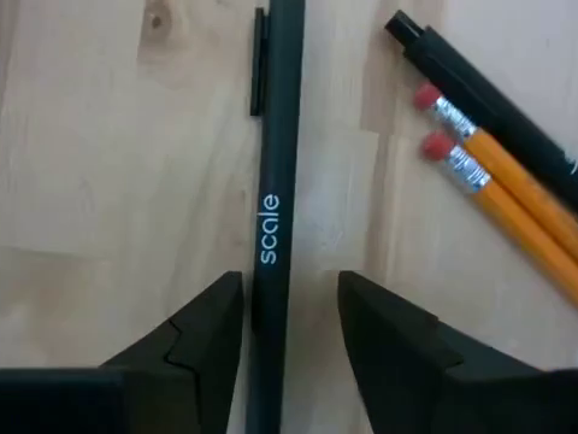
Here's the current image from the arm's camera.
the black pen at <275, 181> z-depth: 9.9 centimetres
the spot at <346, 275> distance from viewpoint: 10.4 centimetres
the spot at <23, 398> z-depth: 3.3 centimetres
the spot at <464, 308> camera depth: 11.3 centimetres
